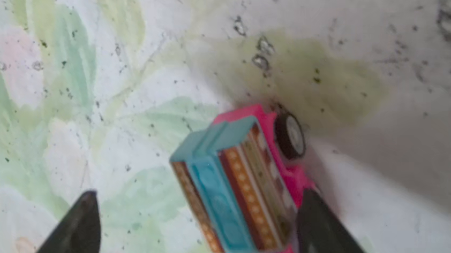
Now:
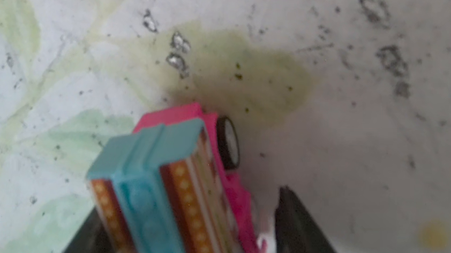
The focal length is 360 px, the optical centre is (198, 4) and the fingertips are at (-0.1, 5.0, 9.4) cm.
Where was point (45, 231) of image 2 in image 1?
[136, 196]
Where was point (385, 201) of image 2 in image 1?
out of view
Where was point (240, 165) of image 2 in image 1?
[305, 156]
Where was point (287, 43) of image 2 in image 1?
[365, 54]
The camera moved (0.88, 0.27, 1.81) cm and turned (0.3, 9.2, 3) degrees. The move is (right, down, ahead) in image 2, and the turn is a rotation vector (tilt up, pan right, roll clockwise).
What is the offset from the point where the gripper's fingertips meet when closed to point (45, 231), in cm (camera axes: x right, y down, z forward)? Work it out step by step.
Same point in image 1: (136, 196)
Lens distortion: small
With the camera's turn undone = (136, 196) rotated by (-0.3, -9.2, -3) degrees = (85, 211)
Disparity in x = 85 - 45 = 40 px
Pixels from centre = 85 - 198 = -113 px
Depth = (focal length × move right - pixels from centre × move ahead) / disparity = (360 × 0.88 - (-113) × 1.81) / 40 = (316.8 - (-204.53)) / 40 = 521.33 / 40 = 13.0 cm
Right of the camera ≈ -5.6 cm
Down from the camera ≈ 7.6 cm
Offset = (right, down, depth) - fingertips = (-5.6, 7.6, 13.0) - (-0.1, 5.0, 9.4) = (-5.5, 2.6, 3.6) cm
Would the fingertips close on that exact spot? no
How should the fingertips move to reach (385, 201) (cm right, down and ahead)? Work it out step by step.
Same point in image 1: out of view, so can't triangulate
Depth ≈ 9.5 cm
Right of the camera ≈ 4.9 cm
Down from the camera ≈ 4.8 cm
Offset = (right, down, depth) - fingertips = (4.9, 4.8, 9.5) - (-0.1, 5.0, 9.4) = (5.0, -0.2, 0.1) cm
Would the fingertips close on that exact spot? no
